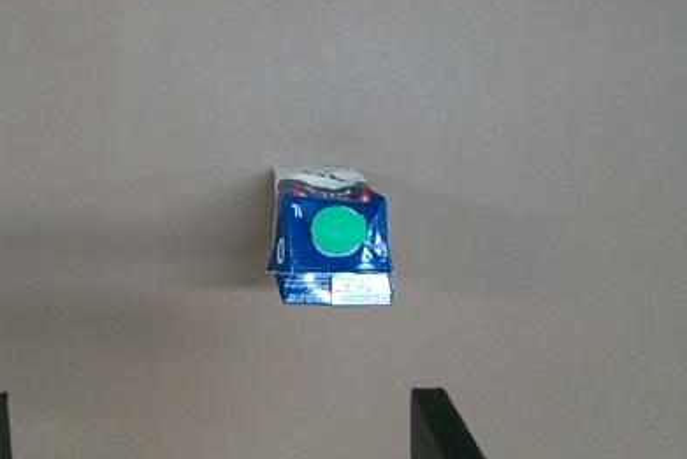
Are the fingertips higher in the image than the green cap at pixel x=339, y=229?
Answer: no
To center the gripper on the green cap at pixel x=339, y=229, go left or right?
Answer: right
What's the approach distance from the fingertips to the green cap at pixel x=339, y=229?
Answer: about 27.3 cm
